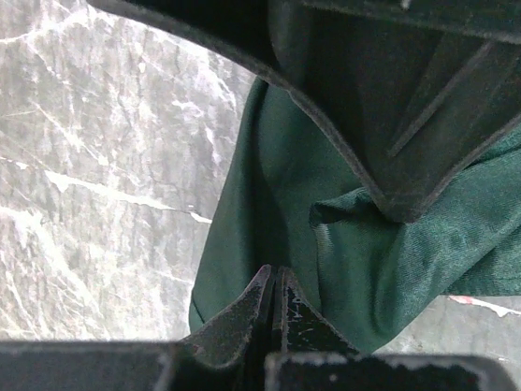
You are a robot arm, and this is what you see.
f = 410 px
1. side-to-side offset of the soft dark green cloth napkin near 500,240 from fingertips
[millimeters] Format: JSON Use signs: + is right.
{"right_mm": 79}
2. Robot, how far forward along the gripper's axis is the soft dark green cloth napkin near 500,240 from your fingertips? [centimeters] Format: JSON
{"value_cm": 0.6}
